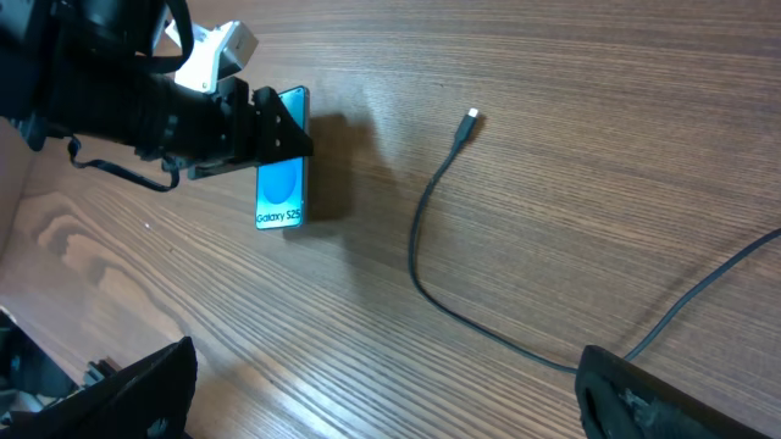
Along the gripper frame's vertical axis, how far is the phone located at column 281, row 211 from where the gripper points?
The up/down offset of the phone located at column 281, row 211 from the tool axis, in the gripper frame, is 85 millimetres down.
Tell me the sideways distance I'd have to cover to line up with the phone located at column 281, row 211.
106 millimetres left to line up with the phone located at column 281, row 211.
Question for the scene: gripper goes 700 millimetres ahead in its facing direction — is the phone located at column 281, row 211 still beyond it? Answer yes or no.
No.
